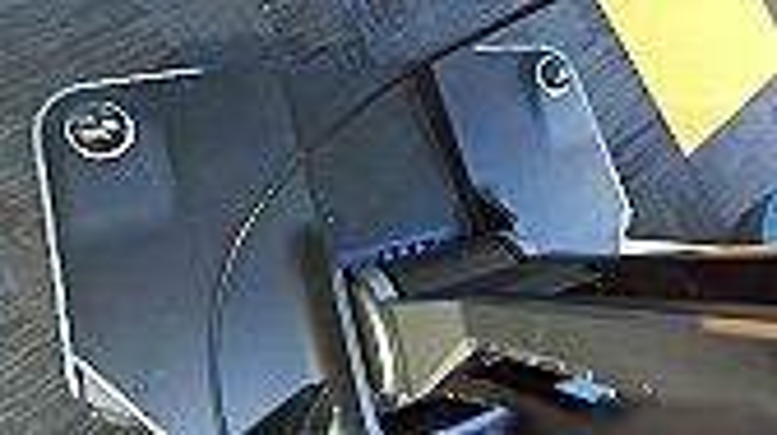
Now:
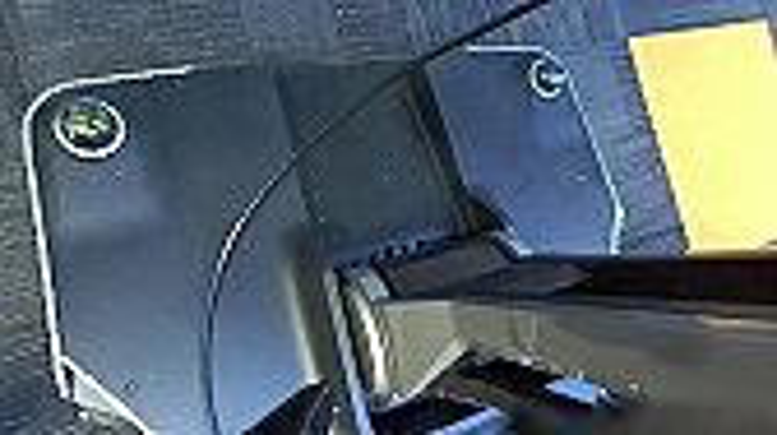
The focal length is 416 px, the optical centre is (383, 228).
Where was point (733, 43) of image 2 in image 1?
out of view
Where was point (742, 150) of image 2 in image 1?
out of view
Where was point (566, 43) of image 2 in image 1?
out of view
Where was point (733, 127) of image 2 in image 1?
out of view
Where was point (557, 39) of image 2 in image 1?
out of view
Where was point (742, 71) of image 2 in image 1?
out of view
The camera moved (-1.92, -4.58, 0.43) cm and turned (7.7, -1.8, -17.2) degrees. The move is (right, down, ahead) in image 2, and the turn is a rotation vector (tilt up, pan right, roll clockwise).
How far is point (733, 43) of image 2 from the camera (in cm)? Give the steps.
In image 1: out of view, so can't triangulate
Depth ≈ 115.7 cm
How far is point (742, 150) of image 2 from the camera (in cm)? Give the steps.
In image 1: out of view, so can't triangulate
Depth ≈ 107.4 cm
